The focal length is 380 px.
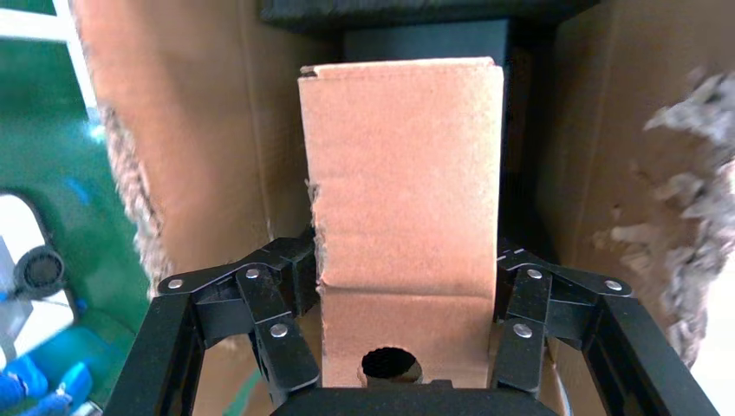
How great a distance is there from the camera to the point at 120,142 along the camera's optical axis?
0.690ft

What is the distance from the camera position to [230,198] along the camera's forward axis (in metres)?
0.317

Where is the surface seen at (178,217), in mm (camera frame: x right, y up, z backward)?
(-130, -3, -256)

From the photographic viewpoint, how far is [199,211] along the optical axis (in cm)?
28.0

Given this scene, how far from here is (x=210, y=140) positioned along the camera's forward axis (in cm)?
28.8

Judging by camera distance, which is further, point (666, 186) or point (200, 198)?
point (200, 198)

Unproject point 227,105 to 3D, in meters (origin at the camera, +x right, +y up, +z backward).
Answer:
(-0.115, 0.087, -0.306)

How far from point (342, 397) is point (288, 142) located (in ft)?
1.165

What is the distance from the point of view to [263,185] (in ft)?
1.203

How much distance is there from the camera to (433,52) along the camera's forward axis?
35.1 centimetres

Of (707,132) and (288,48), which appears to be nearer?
(707,132)

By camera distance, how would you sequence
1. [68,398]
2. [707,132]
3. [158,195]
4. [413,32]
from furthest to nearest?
[68,398] > [413,32] > [158,195] > [707,132]

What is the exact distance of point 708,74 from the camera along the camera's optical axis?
0.535ft

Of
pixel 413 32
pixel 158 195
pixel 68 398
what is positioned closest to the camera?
pixel 158 195

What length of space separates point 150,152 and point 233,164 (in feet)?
0.300

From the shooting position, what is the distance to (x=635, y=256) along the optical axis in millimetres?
219

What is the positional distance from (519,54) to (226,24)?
12.63 inches

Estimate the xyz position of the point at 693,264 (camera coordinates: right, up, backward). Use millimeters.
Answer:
(149, -24, -171)

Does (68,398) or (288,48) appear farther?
(68,398)

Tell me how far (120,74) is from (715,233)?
0.304 m

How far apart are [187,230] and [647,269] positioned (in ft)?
0.947

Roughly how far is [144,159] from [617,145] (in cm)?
29.6

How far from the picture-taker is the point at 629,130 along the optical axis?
225 millimetres
